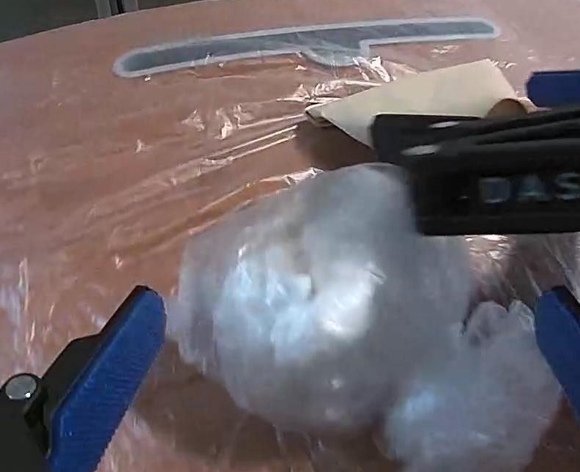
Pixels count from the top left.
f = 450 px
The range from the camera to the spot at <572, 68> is 265 millimeters.
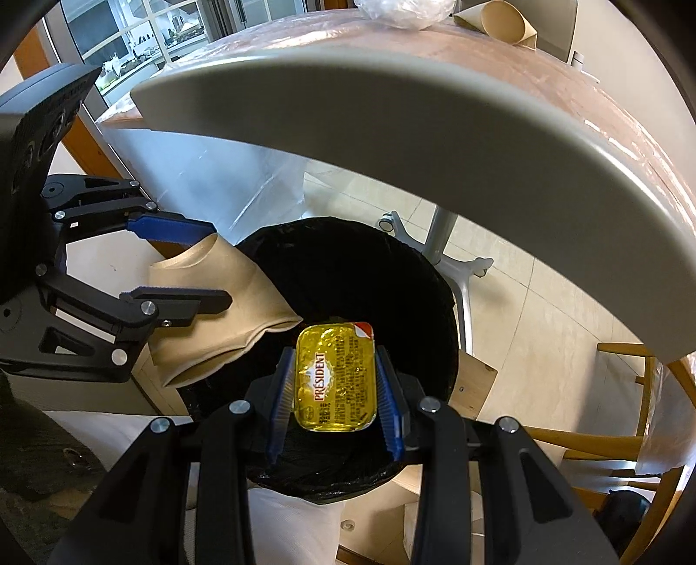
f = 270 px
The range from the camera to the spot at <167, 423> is 62 millimeters.
